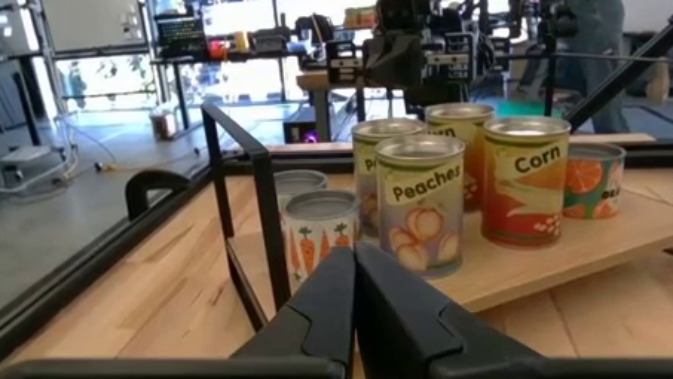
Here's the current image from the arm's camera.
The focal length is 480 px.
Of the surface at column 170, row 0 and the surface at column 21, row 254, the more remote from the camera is the surface at column 170, row 0.
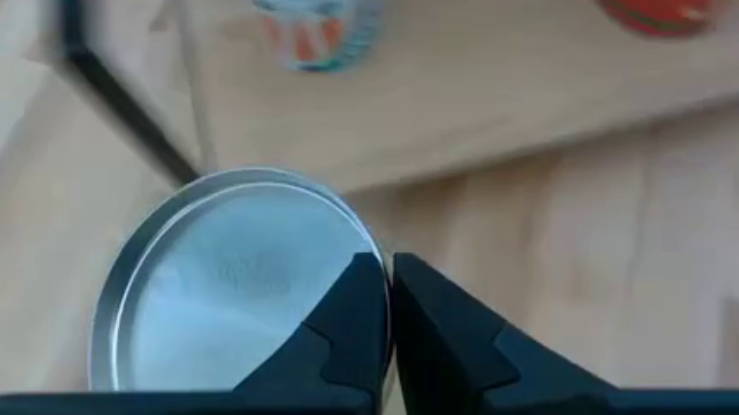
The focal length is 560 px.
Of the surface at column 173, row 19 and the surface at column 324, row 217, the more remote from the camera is the surface at column 173, row 19.
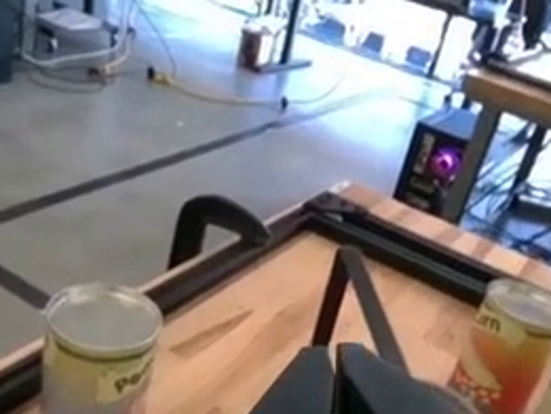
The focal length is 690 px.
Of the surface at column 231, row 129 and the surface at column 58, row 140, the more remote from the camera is the surface at column 231, row 129.
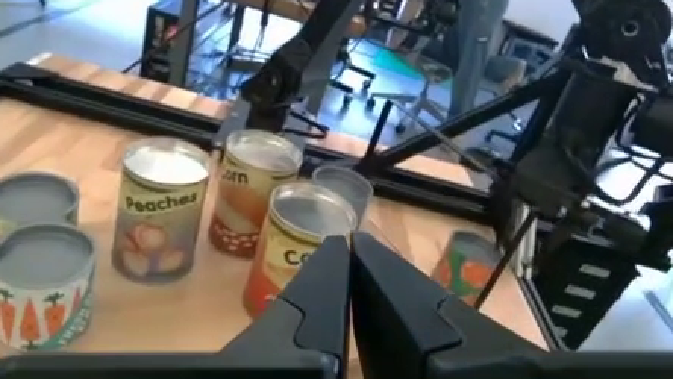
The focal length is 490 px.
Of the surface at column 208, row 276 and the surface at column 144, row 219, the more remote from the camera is the surface at column 208, row 276.
